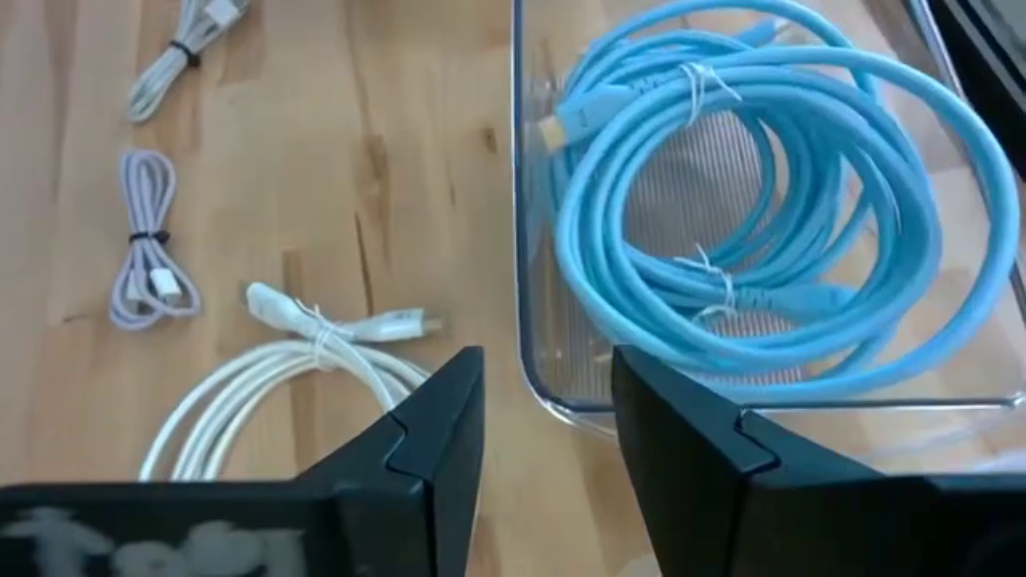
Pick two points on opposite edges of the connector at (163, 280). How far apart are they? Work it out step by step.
Physical span ≈ 2.1 cm
Edges: (157, 268), (175, 304)
Span in the image = √((175 − 157)² + (304 − 268)²) = 40 px
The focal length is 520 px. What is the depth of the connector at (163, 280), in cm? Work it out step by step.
Depth = focal length × physical span / span in the image = 520 × 2.1 / 40 = 27.3 cm
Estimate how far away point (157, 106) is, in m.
0.328
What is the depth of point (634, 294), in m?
0.201
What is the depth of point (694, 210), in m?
0.281
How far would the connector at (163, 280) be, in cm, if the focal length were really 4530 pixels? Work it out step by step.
Depth = focal length × physical span / span in the image = 4530 × 2.1 / 40 = 237.8 cm
